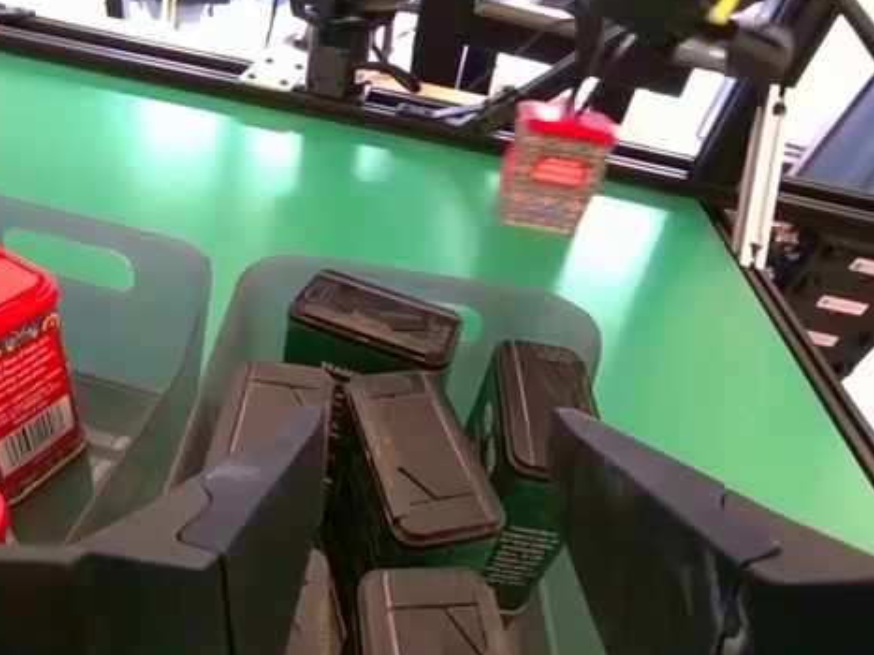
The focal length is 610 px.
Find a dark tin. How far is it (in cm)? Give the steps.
Location: (429, 616)
Edges: (358, 614), (498, 614)
Size in pixels = 498 - 358 = 140 px
True size: about 3.0 cm
Depth = focal length * true size / size in pixels = 610 * 3.0 / 140 = 13.1 cm
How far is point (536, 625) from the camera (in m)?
0.214
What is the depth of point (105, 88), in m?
0.542
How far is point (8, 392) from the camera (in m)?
0.196
